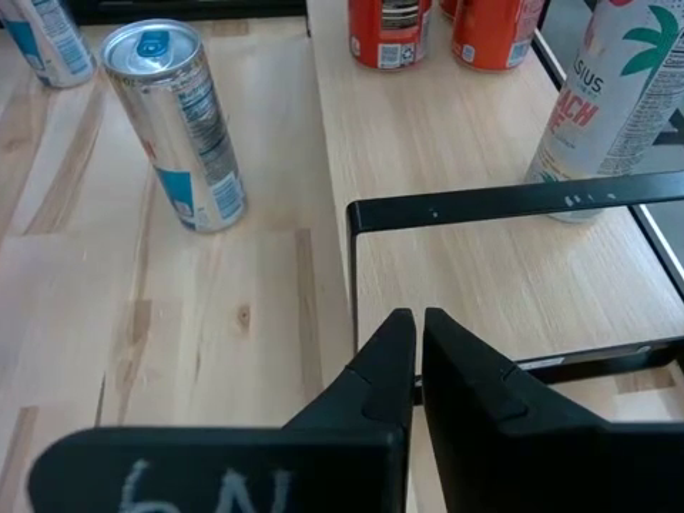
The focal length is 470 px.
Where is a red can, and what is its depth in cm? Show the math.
Location: (495, 23)
Edge pixels: (453, 35), (532, 35)
Span in pixels = 532 - 453 = 79 px
True span: about 6.1 cm
Depth = focal length * true span / span in pixels = 470 * 6.1 / 79 = 36.3 cm
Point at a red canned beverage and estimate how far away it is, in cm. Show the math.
Location: (388, 22)
Edge pixels: (351, 34), (426, 34)
Span in pixels = 426 - 351 = 75 px
True span: about 6.1 cm
Depth = focal length * true span / span in pixels = 470 * 6.1 / 75 = 38.2 cm
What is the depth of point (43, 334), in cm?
29.1
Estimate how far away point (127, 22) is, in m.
0.489
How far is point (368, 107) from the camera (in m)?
0.359
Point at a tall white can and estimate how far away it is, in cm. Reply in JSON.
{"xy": [654, 37], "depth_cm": 19.5}
